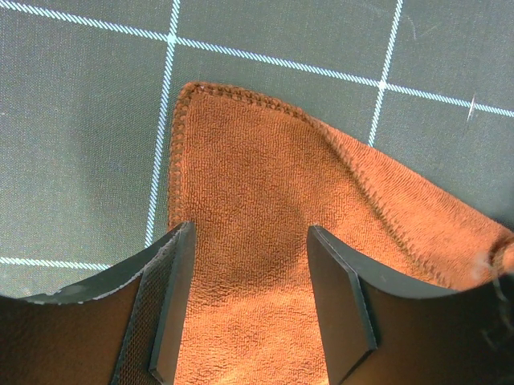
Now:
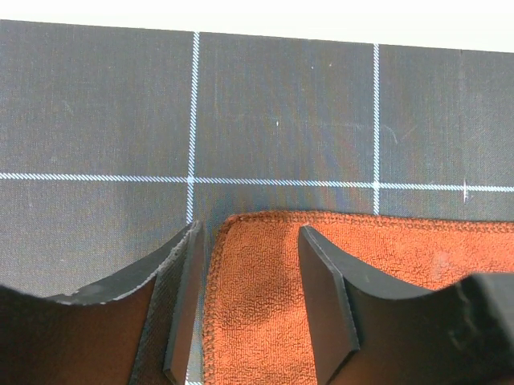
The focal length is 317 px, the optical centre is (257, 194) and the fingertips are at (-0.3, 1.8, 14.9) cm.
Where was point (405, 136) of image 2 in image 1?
[426, 33]
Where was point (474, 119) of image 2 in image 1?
[502, 28]
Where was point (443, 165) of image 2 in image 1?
[457, 75]
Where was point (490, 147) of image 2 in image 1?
[509, 64]
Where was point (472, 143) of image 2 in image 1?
[493, 55]
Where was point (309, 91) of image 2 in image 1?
out of view
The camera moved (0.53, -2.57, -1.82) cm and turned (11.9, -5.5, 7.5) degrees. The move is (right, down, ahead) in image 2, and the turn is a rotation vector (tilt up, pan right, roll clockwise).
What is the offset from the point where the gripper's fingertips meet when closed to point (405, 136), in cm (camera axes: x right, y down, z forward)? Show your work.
In image 1: (426, 33)
Lens distortion: small
Without the rotation = (426, 33) rotated by (-11.9, 5.5, -7.5) degrees = (432, 82)
Shift in y = 82 - 136 = -54 px
Pixels from centre = 82 - 194 = -112 px
Depth = (focal length × move down - pixels from centre × move ahead) / shift = (317 × (-2.57) - (-112) × (-1.82)) / (-54) = (-814.69 - 203.84) / (-54) = -1018.53 / (-54) = 18.9 cm
Right of the camera = (x - centre x) × depth / focal length = (405 - 257) × 18.9 / 317 = 8.8 cm
Down from the camera = (y - centre y) × depth / focal length = (136 - 194) × 18.9 / 317 = -3.5 cm
From the fingertips = (right, down, depth) - fingertips = (8.8, -3.5, 18.9) - (-0.3, 1.8, 14.9) = (9.1, -5.3, 4.0) cm
Between the fingers? no
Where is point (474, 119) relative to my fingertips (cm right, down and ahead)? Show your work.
In image 1: (502, 28)
Lens distortion: small
Without the rotation = (502, 28) rotated by (-11.9, 5.5, -7.5) degrees = (508, 65)
Shift in y = 65 - 119 = -54 px
Pixels from centre = 65 - 194 = -129 px
Depth = (focal length × move down - pixels from centre × move ahead) / shift = (317 × (-2.57) - (-129) × (-1.82)) / (-54) = (-814.69 - 234.78) / (-54) = -1049.47 / (-54) = 19.4 cm
Right of the camera ≈ 13.5 cm
Down from the camera ≈ -4.6 cm
From the fingertips = (right, down, depth) - fingertips = (13.5, -4.6, 19.4) - (-0.3, 1.8, 14.9) = (13.8, -6.4, 4.5) cm
Between the fingers? no
